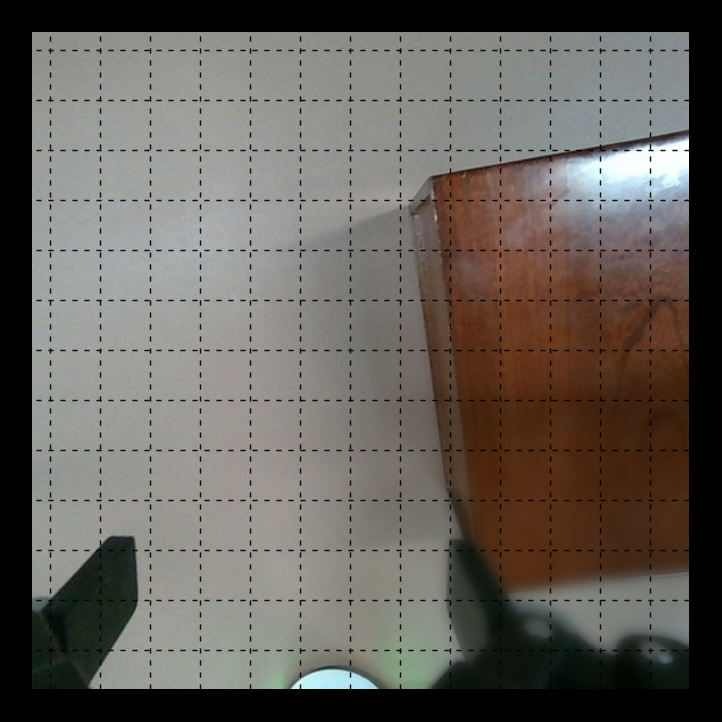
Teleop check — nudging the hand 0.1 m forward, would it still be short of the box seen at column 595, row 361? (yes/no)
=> yes
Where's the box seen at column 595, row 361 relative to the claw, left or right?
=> right
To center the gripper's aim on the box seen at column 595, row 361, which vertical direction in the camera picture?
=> up
